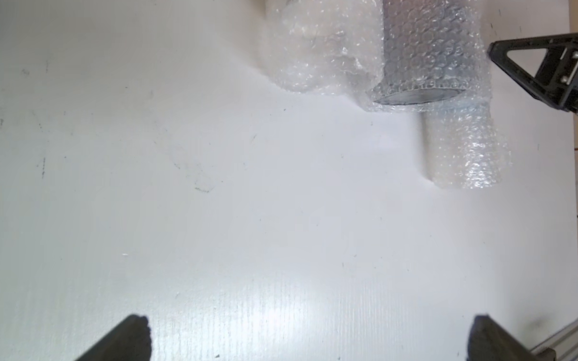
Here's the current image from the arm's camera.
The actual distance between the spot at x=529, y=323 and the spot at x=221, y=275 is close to 53.3 cm.
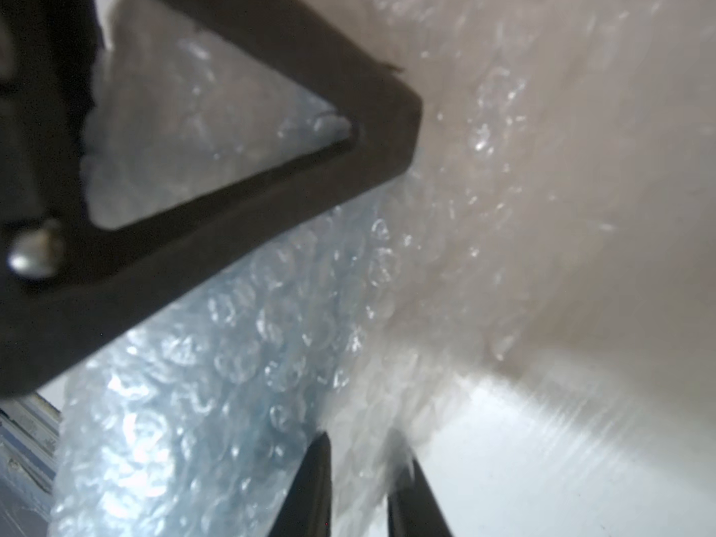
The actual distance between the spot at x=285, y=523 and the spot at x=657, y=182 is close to 11.0 cm.
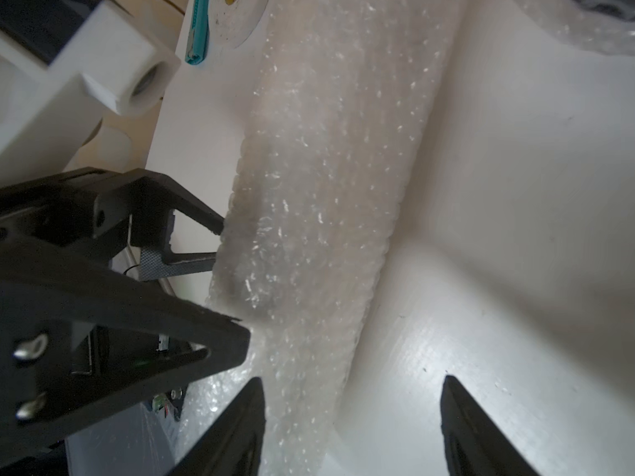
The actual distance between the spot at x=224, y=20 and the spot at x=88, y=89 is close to 27.9 cm.
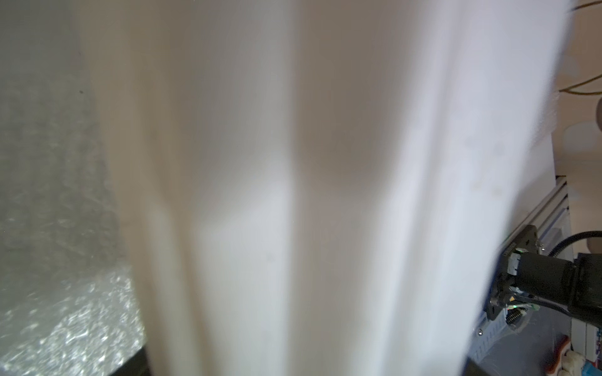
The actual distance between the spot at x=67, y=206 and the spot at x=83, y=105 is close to 5.7 cm.
